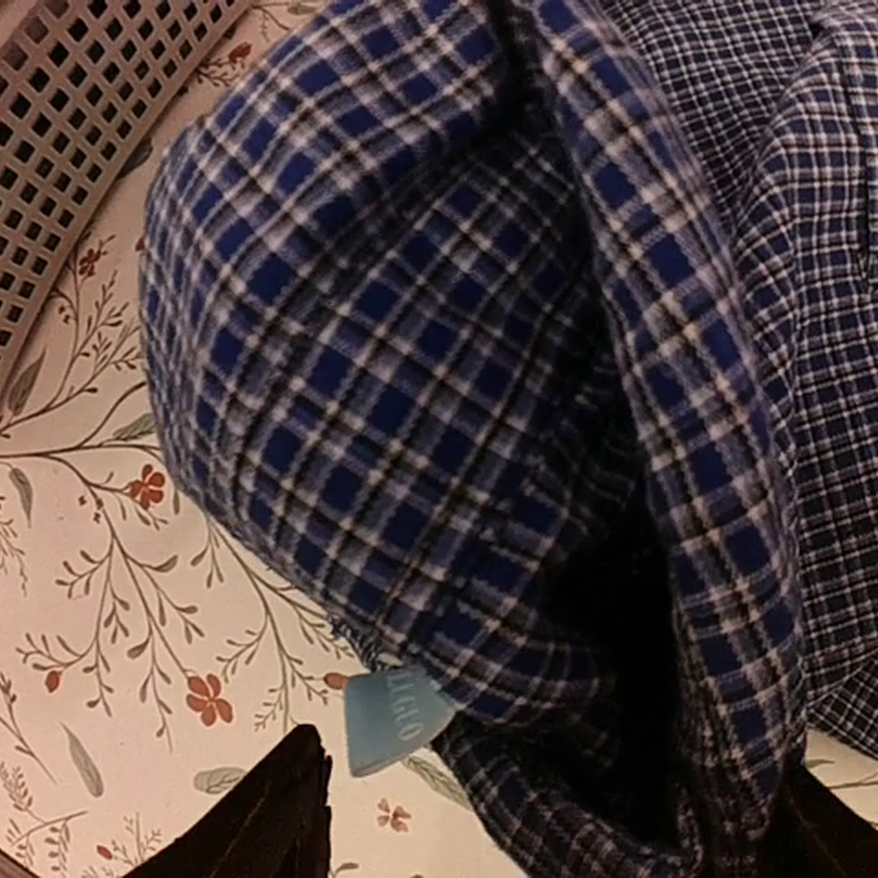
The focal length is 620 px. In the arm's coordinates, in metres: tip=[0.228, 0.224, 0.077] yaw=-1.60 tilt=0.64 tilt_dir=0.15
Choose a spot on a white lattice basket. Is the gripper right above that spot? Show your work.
White lattice basket: at (35, 165)
Going straight down, the gripper lands at: (522, 754)
Gap right in the image ≈ -0.174 m
Gap up in the image ≈ 0.165 m
Image right, in the arm's axes = (cos(yaw), sin(yaw)) = (cos(-1.60), sin(-1.60)) = (-0.029, -1.000)
Image up, in the arm's axes = (-sin(yaw), cos(yaw)) = (1.000, -0.029)
Move = gap right × image right + gap up × image up = -0.174 × (-0.029, -1.000) + 0.165 × (1.000, -0.029) = (0.170, 0.169) m
Target = tip + move = (0.228, 0.224) + (0.170, 0.169) = (0.398, 0.393) m
Distance to move = √(0.170² + 0.169²) = 0.240 m
Lined up (within 0.02 m)? 0.240 ≥ 0.02, so no
